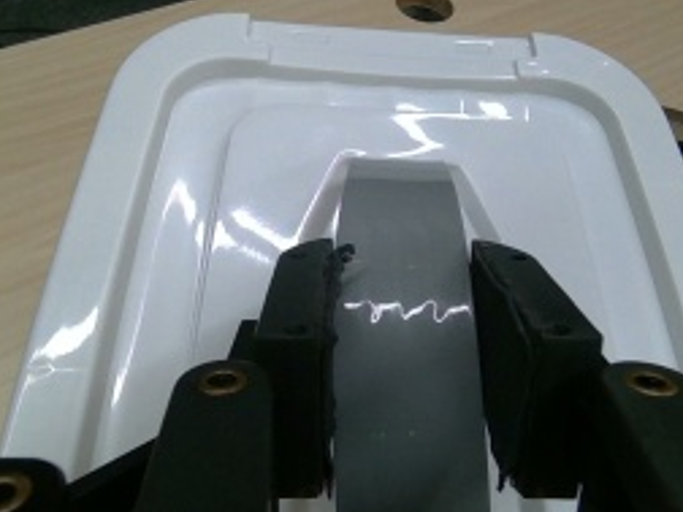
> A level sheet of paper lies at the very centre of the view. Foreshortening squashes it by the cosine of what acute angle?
34°
